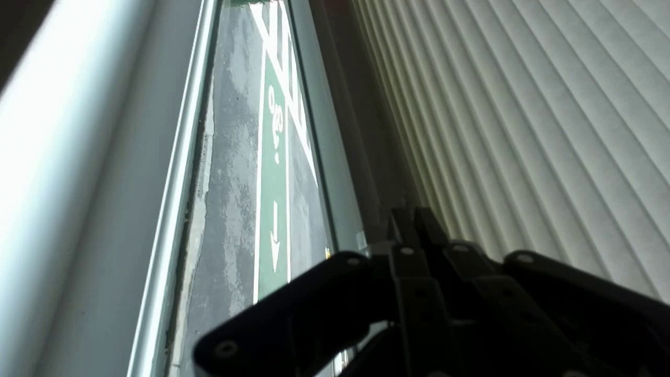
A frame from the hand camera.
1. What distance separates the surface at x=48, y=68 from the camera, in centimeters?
25.8 cm
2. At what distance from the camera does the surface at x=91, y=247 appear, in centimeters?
26.1 cm
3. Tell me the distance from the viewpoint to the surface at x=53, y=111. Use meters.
0.257 m
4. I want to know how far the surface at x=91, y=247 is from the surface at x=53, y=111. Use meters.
0.095 m
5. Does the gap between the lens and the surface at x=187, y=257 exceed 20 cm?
Yes
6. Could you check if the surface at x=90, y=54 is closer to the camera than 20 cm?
No
